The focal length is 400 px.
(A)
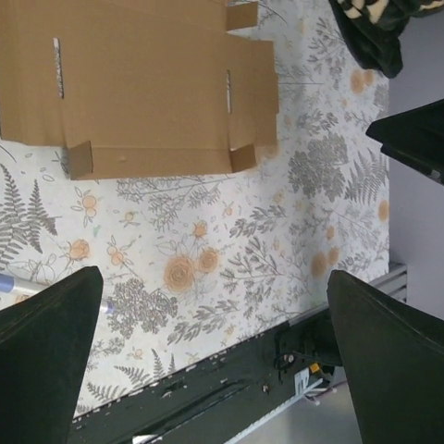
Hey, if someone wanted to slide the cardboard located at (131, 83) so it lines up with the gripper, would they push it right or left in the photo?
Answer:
right
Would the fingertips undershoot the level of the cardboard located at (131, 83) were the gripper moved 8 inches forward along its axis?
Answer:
yes
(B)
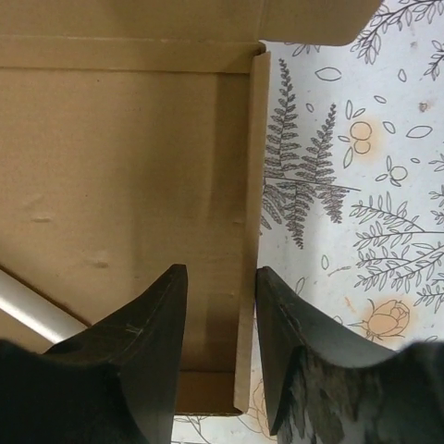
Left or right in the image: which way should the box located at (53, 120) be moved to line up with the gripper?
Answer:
right
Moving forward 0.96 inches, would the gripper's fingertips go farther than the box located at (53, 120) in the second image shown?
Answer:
no
